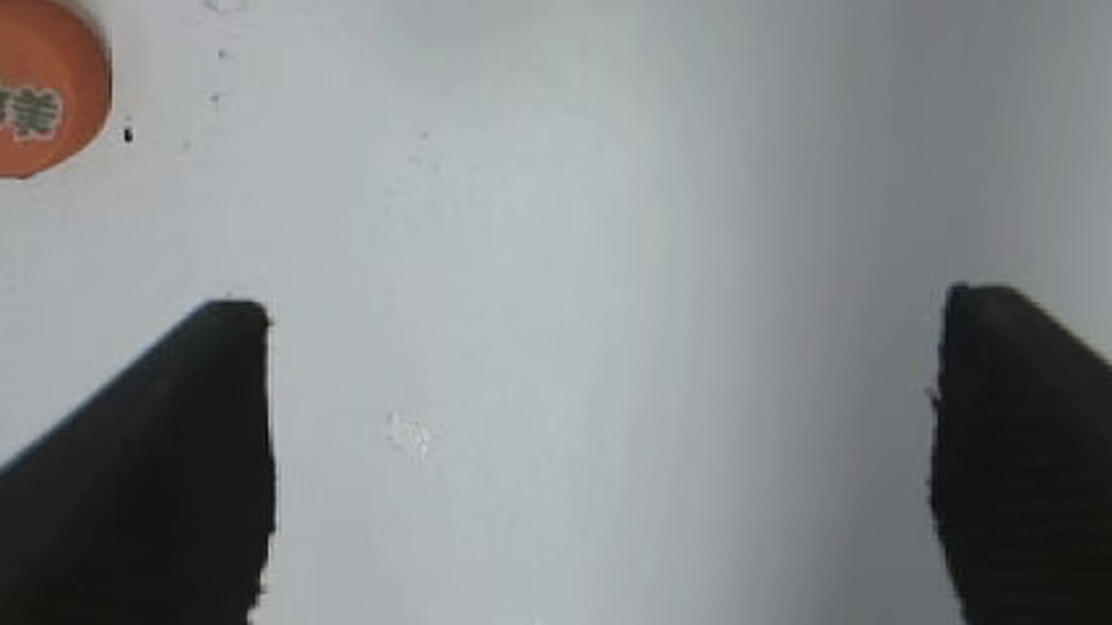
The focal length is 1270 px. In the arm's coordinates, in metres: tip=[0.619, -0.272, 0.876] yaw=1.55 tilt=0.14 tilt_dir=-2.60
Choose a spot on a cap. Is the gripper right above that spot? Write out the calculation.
Cap: at (11, 87)
Spot straight below the gripper: (638, 121)
Offset right in the picture ≈ -0.095 m
Offset up in the picture ≈ 0.007 m
Picture right, in the arm's axes = (cos(yaw), sin(yaw)) = (cos(1.55), sin(1.55)) = (0.021, 1.000)
Picture up, in the arm's axes = (-sin(yaw), cos(yaw)) = (-1.000, 0.021)
Move = offset right · picture right + offset up · picture up = -0.095 · (0.021, 1.000) + 0.007 · (-1.000, 0.021) = (-0.009, -0.095) m
New position = tip + move = (0.619, -0.272) + (-0.009, -0.095) = (0.610, -0.367) m
Distance to move = √((-0.009)² + (-0.095)²) = 0.095 m
Lined up (within 0.02 m)? 0.095 ≥ 0.02, so no
